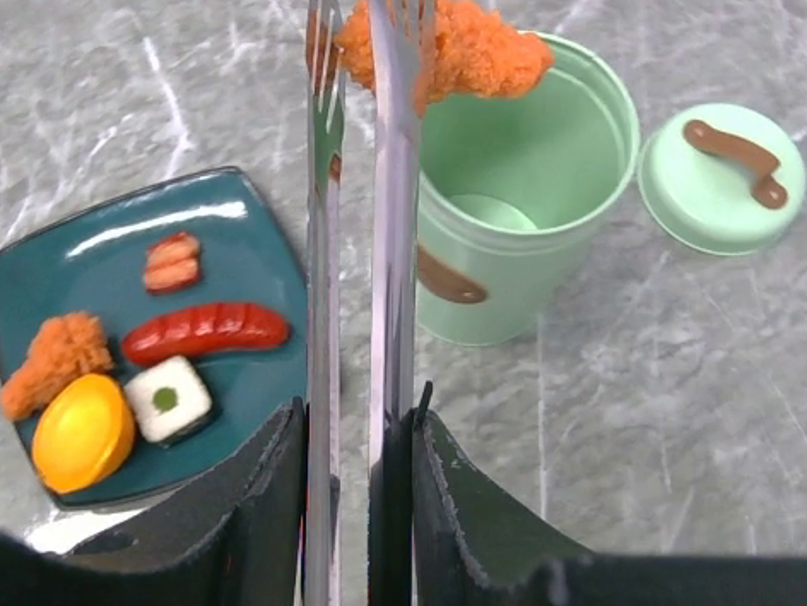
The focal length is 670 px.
**Question:** Quick one: is the food at pixel (x=214, y=327) under 6 centimetres wide?
a: No b: Yes
**Answer:** b: Yes

**Question:** Quick question, how long is the food at pixel (x=214, y=327)?
a: 5.7 centimetres b: 9.4 centimetres c: 15.7 centimetres
**Answer:** b: 9.4 centimetres

**Question:** Report the point-to-point distance between the teal plate at pixel (x=81, y=264) and the food at pixel (x=214, y=327).
a: 10.5 centimetres b: 7.4 centimetres
**Answer:** a: 10.5 centimetres

